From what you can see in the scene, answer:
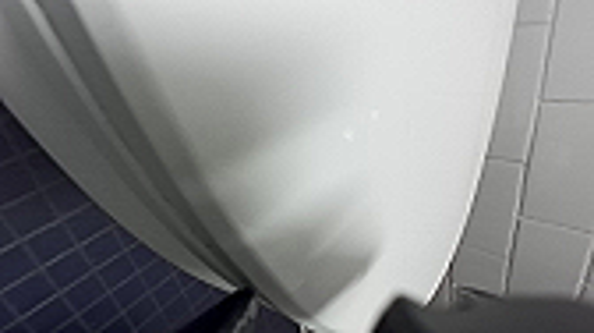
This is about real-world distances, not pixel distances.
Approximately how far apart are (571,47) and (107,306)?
70.2 cm

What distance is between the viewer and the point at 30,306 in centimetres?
44.4

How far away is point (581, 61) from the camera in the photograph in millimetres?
295

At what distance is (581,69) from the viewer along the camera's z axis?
0.976ft

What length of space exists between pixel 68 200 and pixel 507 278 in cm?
64.0

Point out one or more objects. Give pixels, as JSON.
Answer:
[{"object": "lid", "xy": [309, 132]}]

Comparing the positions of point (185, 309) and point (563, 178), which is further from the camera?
point (185, 309)

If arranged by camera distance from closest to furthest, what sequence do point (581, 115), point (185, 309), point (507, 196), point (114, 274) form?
point (581, 115)
point (507, 196)
point (114, 274)
point (185, 309)

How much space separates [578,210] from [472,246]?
0.14m

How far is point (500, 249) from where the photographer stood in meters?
0.43

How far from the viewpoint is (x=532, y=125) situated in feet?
1.13

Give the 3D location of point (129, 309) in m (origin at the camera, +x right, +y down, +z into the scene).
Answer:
(-0.287, 0.238, 0.553)

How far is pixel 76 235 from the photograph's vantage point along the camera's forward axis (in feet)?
1.56

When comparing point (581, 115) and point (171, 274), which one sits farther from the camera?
point (171, 274)

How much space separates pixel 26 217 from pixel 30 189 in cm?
3.9

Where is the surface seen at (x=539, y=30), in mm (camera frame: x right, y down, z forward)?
(241, -141, 306)

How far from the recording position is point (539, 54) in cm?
31.4

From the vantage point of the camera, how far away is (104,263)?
511 millimetres
